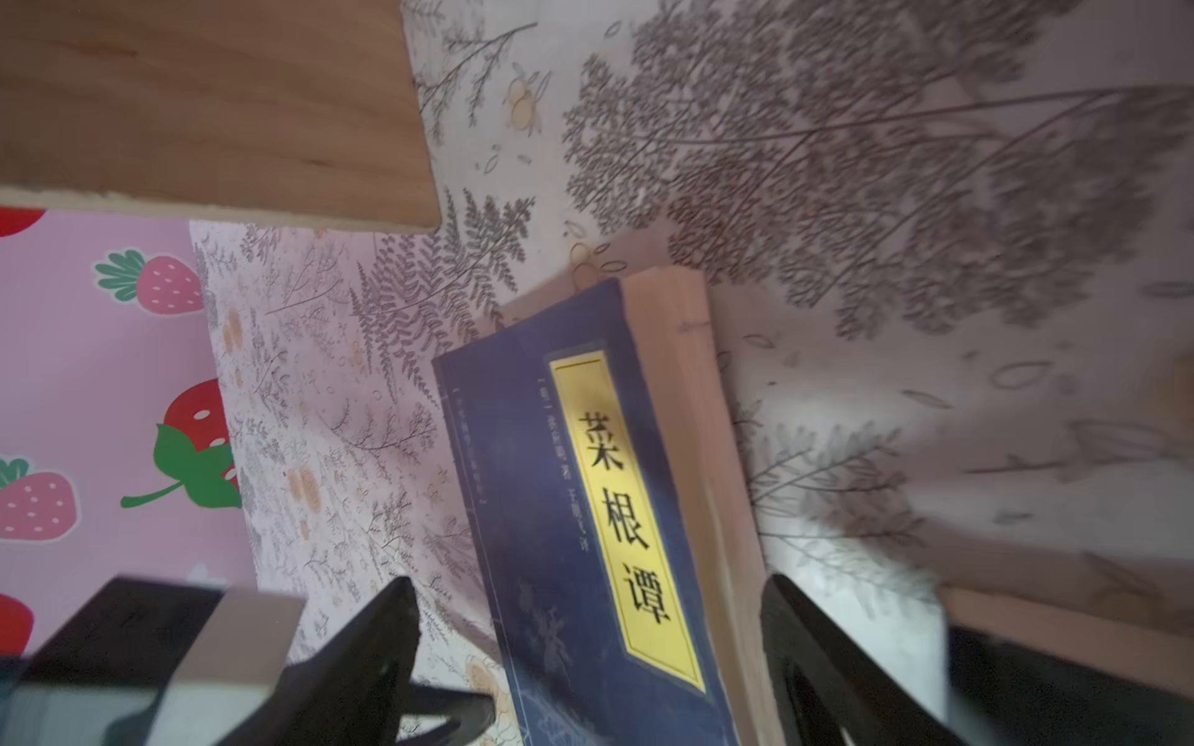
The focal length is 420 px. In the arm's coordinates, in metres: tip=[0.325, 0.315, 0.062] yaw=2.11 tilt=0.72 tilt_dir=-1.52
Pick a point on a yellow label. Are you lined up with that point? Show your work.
Yellow label: pixel (657, 638)
Going straight down, the gripper lands at: (646, 555)
Gap right in the image: about 0.002 m
Gap up in the image: about -0.023 m
Image right, in the arm's axes = (cos(yaw), sin(yaw)) = (cos(2.11), sin(2.11)) = (-0.513, 0.858)
Image up, in the arm's axes = (-sin(yaw), cos(yaw)) = (-0.858, -0.513)
Move = gap right * image right + gap up * image up = 0.002 * (-0.513, 0.858) + (-0.023) * (-0.858, -0.513) = (0.019, 0.014) m
Target = tip + move = (0.325, 0.315) + (0.019, 0.014) = (0.344, 0.329) m
Distance to move = sqrt(0.019^2 + 0.014^2) = 0.024 m
Lined up (within 0.02 m)? 0.024 >= 0.02, so no
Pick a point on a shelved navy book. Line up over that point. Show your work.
Shelved navy book: pixel (599, 607)
Going straight down, the gripper lands at: (646, 555)
Gap right in the image: about -0.018 m
Gap up in the image: about -0.024 m
Image right, in the arm's axes = (cos(yaw), sin(yaw)) = (cos(2.11), sin(2.11)) = (-0.513, 0.858)
Image up, in the arm's axes = (-sin(yaw), cos(yaw)) = (-0.858, -0.513)
Move = gap right * image right + gap up * image up = -0.018 * (-0.513, 0.858) + (-0.024) * (-0.858, -0.513) = (0.030, -0.003) m
Target = tip + move = (0.325, 0.315) + (0.030, -0.003) = (0.355, 0.312) m
Distance to move = sqrt(0.030^2 + (-0.003)^2) = 0.030 m
Already lined up (within 0.02 m)? 0.030 >= 0.02, so no
